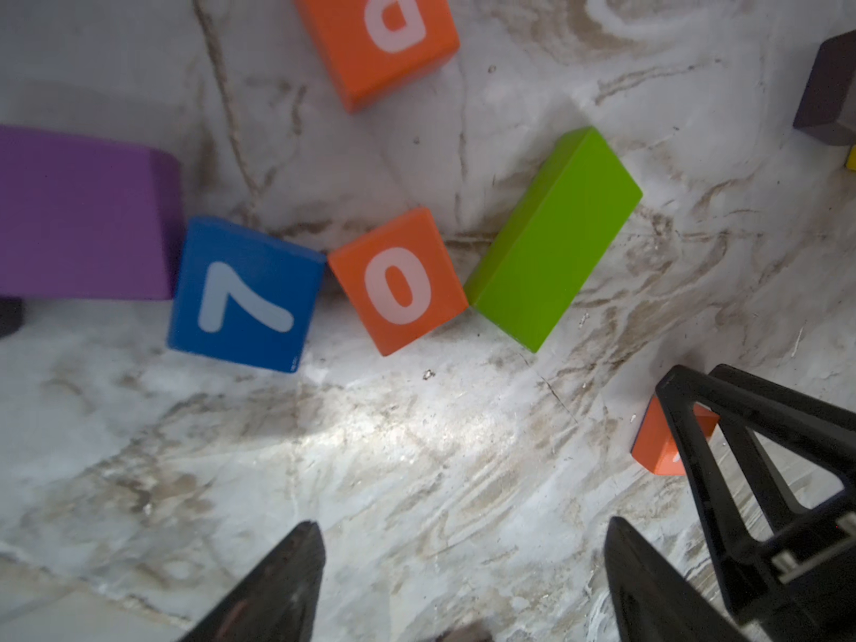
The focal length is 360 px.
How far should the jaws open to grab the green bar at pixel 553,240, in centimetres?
Approximately 3.1 centimetres.
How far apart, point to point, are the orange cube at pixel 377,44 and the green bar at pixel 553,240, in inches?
2.5 inches
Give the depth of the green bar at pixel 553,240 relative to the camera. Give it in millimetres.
It's about 110 millimetres away.
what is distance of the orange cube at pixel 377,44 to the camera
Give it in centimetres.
I'd estimate 8.0 centimetres.
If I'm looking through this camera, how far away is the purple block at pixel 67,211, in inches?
The purple block at pixel 67,211 sits about 2.8 inches away.
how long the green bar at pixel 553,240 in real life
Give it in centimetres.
6.0 centimetres or so.
